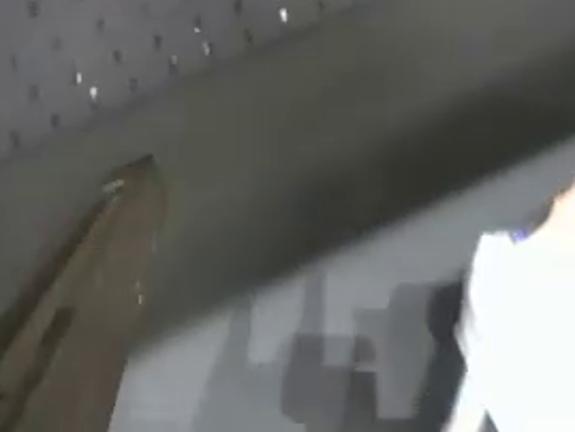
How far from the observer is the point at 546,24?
1.391 ft

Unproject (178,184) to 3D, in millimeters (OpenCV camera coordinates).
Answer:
(-63, -18, 424)

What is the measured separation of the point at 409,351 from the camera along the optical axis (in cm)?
33.6

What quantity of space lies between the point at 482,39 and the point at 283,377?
0.238 metres

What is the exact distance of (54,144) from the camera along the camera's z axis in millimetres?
467

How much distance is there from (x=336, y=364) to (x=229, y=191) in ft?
0.409

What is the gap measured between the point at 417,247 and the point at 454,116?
89mm

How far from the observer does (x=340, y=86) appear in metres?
0.437

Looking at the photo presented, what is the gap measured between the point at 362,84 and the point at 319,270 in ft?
0.422

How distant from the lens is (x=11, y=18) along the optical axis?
411 mm

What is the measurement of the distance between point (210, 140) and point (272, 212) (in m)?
0.070

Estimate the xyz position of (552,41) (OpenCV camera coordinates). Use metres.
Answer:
(0.158, -0.106, 0.415)

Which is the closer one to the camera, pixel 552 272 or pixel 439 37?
pixel 552 272

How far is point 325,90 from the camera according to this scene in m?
0.439

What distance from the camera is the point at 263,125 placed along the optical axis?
0.435 meters

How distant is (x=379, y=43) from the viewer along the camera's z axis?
450 millimetres

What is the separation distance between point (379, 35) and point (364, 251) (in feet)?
0.524

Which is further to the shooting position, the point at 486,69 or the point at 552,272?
the point at 486,69

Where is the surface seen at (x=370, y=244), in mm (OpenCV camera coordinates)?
(42, 15, 372)

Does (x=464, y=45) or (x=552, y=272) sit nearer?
(x=552, y=272)

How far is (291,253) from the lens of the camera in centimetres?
38.1
